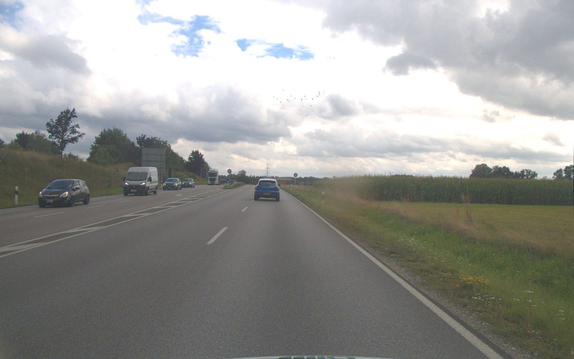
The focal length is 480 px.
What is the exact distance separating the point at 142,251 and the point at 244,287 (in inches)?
164

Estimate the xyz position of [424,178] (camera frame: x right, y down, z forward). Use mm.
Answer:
(12956, 194, 46934)

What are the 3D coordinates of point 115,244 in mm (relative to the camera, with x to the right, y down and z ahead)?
(-4101, 1513, 11223)

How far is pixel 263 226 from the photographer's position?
16367 millimetres

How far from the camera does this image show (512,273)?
9.48 m

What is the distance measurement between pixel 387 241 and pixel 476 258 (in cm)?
248

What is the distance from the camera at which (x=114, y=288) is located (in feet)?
21.7

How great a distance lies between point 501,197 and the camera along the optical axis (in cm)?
4594

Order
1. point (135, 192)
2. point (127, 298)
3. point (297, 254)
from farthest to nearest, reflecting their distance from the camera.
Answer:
point (135, 192)
point (297, 254)
point (127, 298)

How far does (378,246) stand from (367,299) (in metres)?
5.63

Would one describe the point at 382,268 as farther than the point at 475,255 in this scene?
No

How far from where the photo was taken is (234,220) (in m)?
17.9

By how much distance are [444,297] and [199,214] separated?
618 inches

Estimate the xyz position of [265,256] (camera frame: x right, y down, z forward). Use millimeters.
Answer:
(-532, 1551, 9864)

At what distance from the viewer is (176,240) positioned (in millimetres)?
12144

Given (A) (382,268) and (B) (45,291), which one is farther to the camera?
(A) (382,268)

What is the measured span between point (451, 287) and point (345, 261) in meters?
2.65

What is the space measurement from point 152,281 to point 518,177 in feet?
162

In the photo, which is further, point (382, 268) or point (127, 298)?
point (382, 268)

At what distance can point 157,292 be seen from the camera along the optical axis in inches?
254

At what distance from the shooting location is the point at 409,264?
366 inches

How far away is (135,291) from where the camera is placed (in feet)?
21.8

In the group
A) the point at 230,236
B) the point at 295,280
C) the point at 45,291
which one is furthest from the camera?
the point at 230,236
